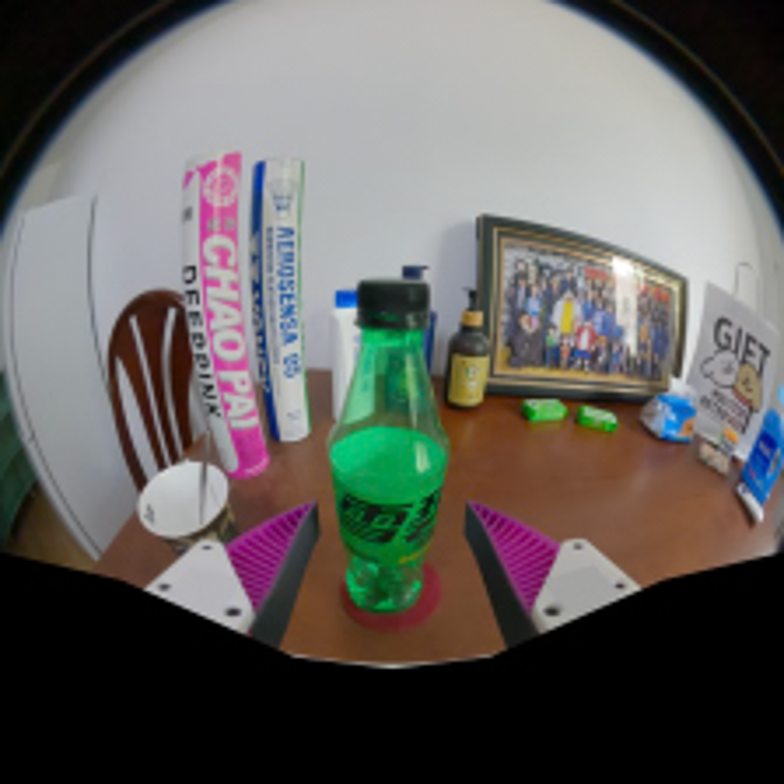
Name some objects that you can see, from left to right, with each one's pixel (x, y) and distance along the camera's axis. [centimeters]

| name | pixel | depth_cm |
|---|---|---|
| brown wooden chair | [148, 341] | 55.3 |
| white paper cup | [169, 505] | 21.5 |
| pink shuttlecock tube | [211, 187] | 20.7 |
| green plastic bottle | [386, 446] | 13.3 |
| red round coaster | [428, 600] | 22.2 |
| green candy packet | [533, 407] | 50.9 |
| framed group photo | [572, 316] | 54.2 |
| green candy packet | [589, 418] | 48.1 |

